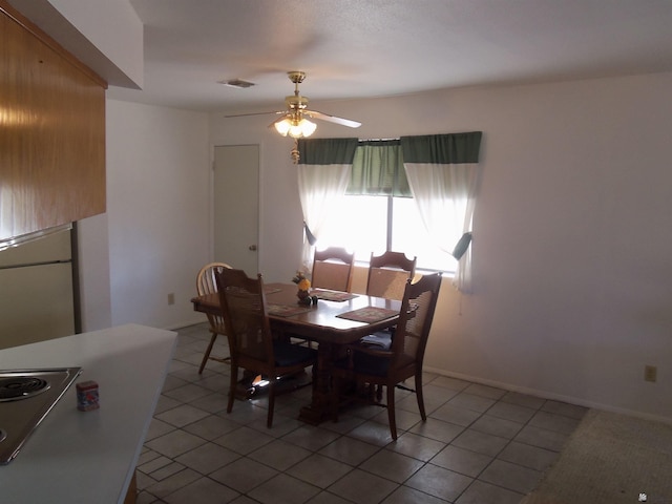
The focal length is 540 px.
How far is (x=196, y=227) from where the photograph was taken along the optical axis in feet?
19.7

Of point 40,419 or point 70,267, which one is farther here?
point 70,267

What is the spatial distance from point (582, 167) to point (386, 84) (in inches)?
62.0

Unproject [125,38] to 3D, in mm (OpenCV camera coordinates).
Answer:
(-931, -945, 2375)

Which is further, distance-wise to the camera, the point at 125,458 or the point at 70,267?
the point at 70,267

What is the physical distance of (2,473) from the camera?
4.50 feet

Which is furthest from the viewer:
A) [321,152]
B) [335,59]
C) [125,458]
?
[321,152]

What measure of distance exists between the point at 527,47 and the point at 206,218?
13.4ft

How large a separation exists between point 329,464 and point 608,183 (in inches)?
105

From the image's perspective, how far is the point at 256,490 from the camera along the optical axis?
2.76 metres

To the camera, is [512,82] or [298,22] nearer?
[298,22]

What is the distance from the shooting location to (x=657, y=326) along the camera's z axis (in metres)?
3.65

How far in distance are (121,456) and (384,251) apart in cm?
362

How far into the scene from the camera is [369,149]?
4871mm

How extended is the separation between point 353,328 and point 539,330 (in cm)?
170

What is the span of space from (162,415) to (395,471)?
166cm

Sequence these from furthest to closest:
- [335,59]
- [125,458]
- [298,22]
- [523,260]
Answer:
[523,260], [335,59], [298,22], [125,458]

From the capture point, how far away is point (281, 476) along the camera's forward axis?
2904 mm

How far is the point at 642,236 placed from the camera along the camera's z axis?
3.66m

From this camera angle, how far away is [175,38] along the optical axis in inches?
118

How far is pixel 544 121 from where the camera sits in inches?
157

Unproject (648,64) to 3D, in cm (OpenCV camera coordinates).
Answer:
(195, -117, 335)

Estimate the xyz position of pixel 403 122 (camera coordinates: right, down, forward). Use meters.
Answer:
(0.59, -1.12, 4.65)
